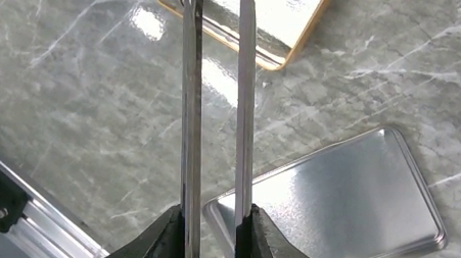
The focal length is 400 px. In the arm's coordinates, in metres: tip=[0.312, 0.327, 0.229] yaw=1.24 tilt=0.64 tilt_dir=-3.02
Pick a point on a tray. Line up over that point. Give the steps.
Tray: pixel (353, 203)
Spot straight below the gripper: (304, 113)
Gap right in the picture ≈ 0.047 m
Gap up in the picture ≈ -0.077 m
Picture right, in the arm's axes = (cos(yaw), sin(yaw)) = (cos(1.24), sin(1.24)) = (0.325, 0.946)
Picture up, in the arm's axes = (-sin(yaw), cos(yaw)) = (-0.946, 0.325)
Move = gap right × picture right + gap up × picture up = 0.047 × (0.325, 0.946) + (-0.077) × (-0.946, 0.325) = (0.088, 0.019) m
New position = tip + move = (0.312, 0.327) + (0.088, 0.019) = (0.400, 0.346) m
Length of the move = √(0.088² + 0.019²) = 0.090 m
Lined up before moving (within 0.02 m)? 0.090 ≥ 0.02, so no
